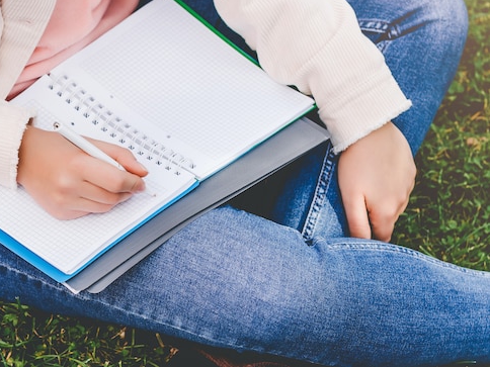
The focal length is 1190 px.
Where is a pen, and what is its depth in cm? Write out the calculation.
Location: (85, 145)
Edges: (53, 123), (125, 170)
Apparent size = sqrt((125 - 53)^2 + (170 - 123)^2) = 86 px
Physical size: about 7.3 cm
Depth = focal length * physical size / apparent size = 1190 * 7.3 / 86 = 101.0 cm
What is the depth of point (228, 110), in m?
1.100
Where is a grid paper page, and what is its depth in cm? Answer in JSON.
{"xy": [66, 233], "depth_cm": 103.5}
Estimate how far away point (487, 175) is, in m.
1.349
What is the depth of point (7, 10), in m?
1.059
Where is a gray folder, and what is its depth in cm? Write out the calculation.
Location: (201, 201)
Edges: (72, 288), (317, 124)
Apparent size = sqrt((317 - 72)^2 + (288 - 124)^2) = 295 px
Physical size: about 26.1 cm
Depth = focal length * physical size / apparent size = 1190 * 26.1 / 295 = 105.3 cm
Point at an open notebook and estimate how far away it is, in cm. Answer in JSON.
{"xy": [141, 114], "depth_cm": 109.9}
